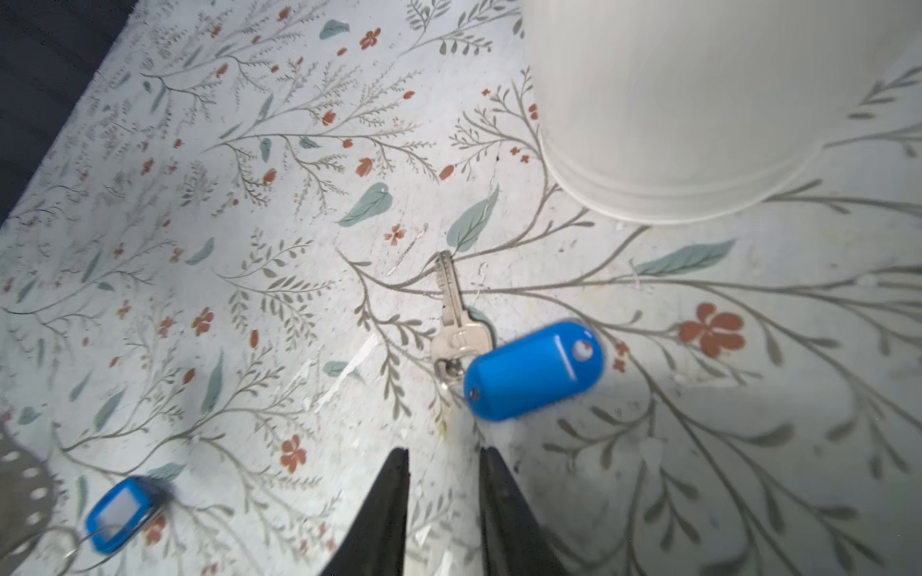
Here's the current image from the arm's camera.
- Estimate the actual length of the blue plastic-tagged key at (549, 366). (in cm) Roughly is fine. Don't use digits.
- Five centimetres.
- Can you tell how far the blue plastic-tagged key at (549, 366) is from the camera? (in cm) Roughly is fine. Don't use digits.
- Eleven centimetres.
